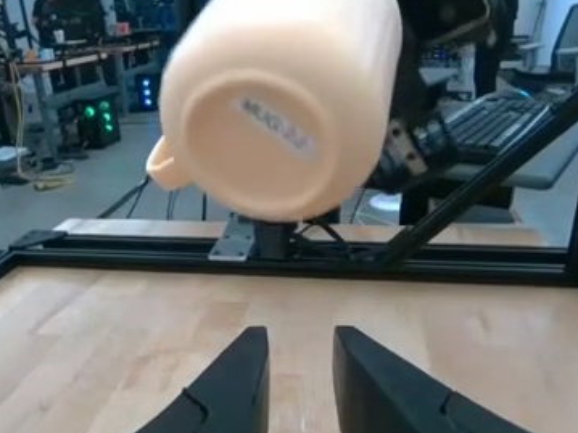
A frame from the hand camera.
For the fingers to point straight at the pale peach mug, how much horizontal and vertical travel is needed? I need it in centimetres. Return JSON. Count right and down as positive. -> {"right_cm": -0.3, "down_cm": -5.3}
how far ahead along the gripper direction is the pale peach mug
I need it in centimetres. Return JSON. -> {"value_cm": 7.3}
